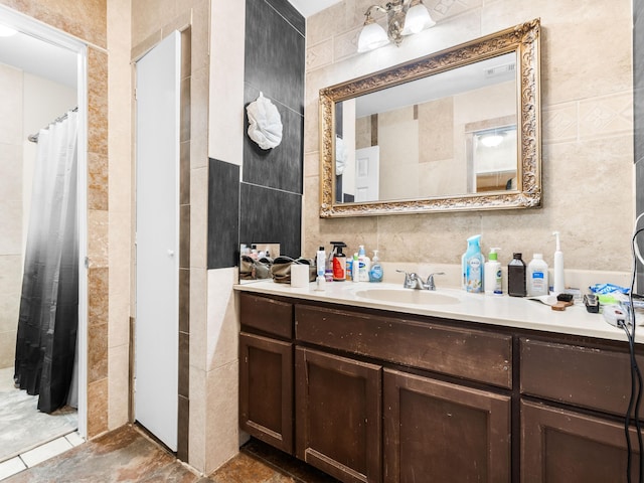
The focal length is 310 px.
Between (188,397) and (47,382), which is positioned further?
(47,382)

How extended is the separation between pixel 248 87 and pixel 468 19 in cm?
111

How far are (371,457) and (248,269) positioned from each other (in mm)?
962

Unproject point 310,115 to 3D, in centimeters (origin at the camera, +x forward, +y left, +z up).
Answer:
(196, 7, 80)

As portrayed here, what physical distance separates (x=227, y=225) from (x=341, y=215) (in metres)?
0.67

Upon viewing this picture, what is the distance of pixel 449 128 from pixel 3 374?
3.43 meters

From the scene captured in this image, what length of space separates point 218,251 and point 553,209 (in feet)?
4.78

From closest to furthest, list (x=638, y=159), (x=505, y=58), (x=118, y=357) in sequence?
(x=638, y=159), (x=505, y=58), (x=118, y=357)

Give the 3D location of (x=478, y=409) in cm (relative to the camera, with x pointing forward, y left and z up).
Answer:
(92, -47, -50)

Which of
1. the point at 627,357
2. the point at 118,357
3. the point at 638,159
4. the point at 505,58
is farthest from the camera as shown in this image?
the point at 118,357

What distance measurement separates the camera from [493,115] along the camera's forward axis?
141cm

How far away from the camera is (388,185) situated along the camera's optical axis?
5.53 ft

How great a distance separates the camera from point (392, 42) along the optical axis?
5.49 ft

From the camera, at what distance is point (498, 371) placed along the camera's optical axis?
0.90m

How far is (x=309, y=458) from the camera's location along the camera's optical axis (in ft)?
4.21

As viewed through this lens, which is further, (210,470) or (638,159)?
(210,470)

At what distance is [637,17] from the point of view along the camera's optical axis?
111 cm

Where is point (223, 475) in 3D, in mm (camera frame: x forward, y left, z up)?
(1398, 442, -1054)

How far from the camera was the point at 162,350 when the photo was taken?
5.23 ft

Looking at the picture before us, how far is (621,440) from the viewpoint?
0.75m

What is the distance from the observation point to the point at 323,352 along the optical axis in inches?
49.1

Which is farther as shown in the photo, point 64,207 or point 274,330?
point 64,207

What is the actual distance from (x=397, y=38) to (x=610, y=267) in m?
1.43
